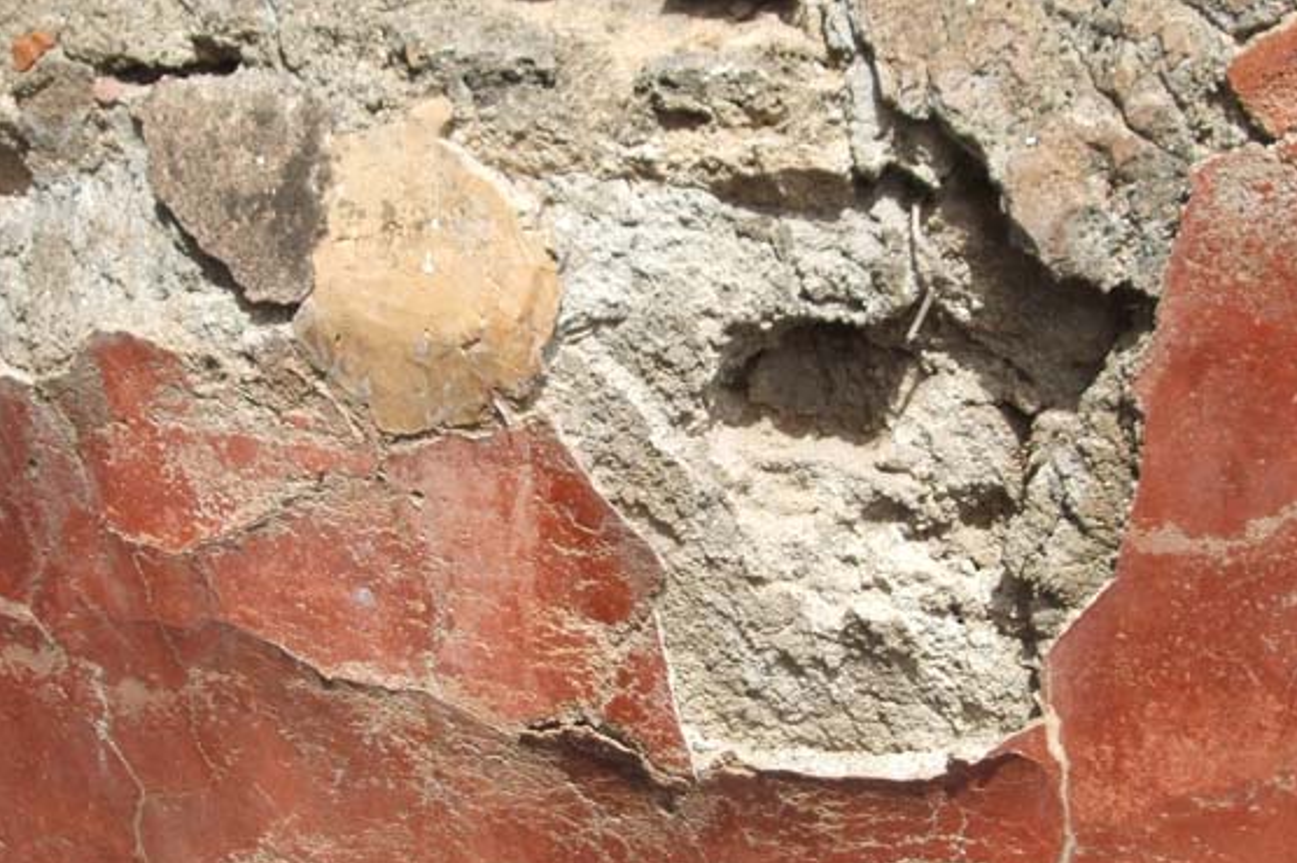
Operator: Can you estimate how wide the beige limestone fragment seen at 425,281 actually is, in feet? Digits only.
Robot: 0.4
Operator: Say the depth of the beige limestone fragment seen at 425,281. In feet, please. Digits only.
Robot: 4.5
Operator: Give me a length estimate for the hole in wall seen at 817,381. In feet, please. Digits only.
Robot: 0.3
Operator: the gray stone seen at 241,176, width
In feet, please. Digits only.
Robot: 0.3
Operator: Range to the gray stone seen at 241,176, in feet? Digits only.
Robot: 4.6
